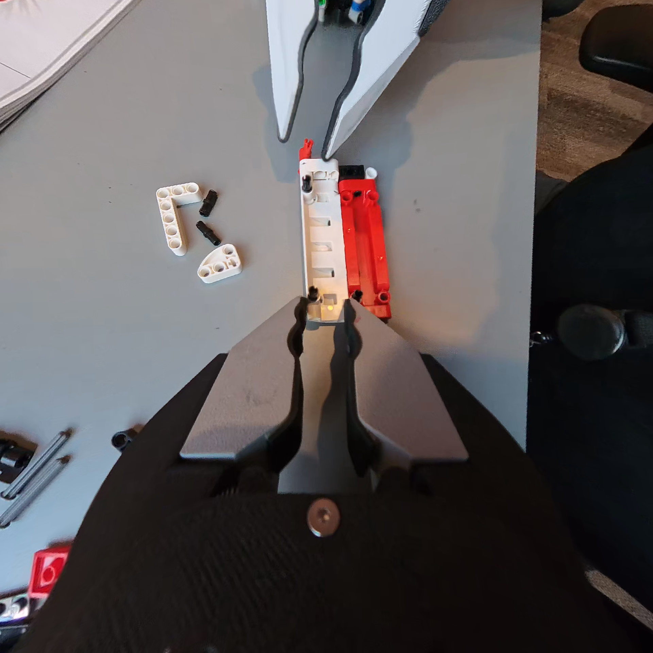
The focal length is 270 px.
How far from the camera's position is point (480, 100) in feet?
0.679

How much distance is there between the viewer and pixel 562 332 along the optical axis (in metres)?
0.160

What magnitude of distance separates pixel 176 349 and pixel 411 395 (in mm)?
124

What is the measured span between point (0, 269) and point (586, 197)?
355mm

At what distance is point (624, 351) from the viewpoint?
0.461 feet

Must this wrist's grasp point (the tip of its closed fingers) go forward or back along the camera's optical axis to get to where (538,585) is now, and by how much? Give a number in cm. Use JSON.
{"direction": "back", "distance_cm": 11.0}

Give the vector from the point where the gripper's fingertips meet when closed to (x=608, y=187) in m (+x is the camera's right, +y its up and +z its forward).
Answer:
(0.182, 0.074, 0.024)

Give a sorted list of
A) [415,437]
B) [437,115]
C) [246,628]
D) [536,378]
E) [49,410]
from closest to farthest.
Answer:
[246,628] < [415,437] < [49,410] < [536,378] < [437,115]

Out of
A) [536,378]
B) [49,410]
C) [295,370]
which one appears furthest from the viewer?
[536,378]

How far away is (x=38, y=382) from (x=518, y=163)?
32.3 centimetres

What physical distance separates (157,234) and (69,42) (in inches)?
5.75

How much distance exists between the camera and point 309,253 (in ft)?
0.518

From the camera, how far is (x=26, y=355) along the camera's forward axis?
0.137 m

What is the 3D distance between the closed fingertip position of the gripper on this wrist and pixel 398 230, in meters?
0.070

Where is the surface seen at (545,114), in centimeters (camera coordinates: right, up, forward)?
(91.1, 88.4, 114.0)

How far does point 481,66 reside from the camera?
0.215 m

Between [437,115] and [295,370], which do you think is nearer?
[295,370]

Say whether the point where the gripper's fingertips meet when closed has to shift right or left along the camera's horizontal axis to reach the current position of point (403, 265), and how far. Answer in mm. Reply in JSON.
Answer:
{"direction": "right", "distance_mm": 49}

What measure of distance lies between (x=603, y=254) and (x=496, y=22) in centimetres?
22.1

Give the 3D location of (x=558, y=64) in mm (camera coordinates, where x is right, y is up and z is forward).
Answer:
(1026, 1157, 1211)

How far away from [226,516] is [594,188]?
10.68 inches

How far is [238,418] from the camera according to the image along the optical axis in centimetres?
7.2

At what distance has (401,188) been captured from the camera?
0.600 feet

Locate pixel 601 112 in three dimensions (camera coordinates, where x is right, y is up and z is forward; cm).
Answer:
(117.8, 91.8, 117.2)

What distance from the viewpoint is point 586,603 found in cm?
4.3

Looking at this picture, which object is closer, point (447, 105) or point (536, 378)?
point (536, 378)

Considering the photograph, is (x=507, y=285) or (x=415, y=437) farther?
(x=507, y=285)
